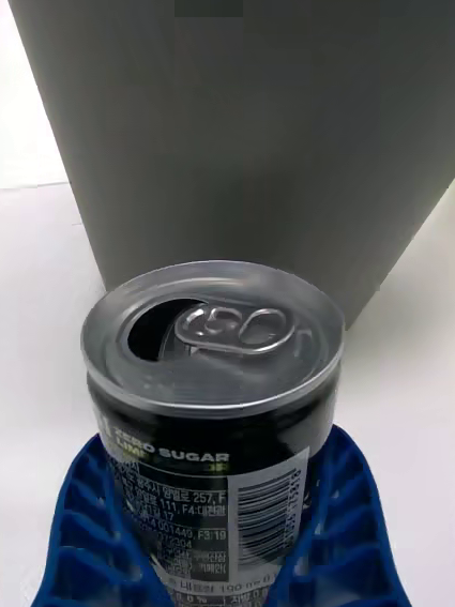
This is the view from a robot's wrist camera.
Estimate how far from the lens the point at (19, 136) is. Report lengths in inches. About 12 inches.
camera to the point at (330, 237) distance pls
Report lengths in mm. About 140 millimeters.
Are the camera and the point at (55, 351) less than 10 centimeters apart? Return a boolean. False
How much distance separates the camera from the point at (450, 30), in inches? About 4 inches.
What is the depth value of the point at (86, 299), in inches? About 9 inches.
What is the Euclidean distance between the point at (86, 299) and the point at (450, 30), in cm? About 19 centimeters.
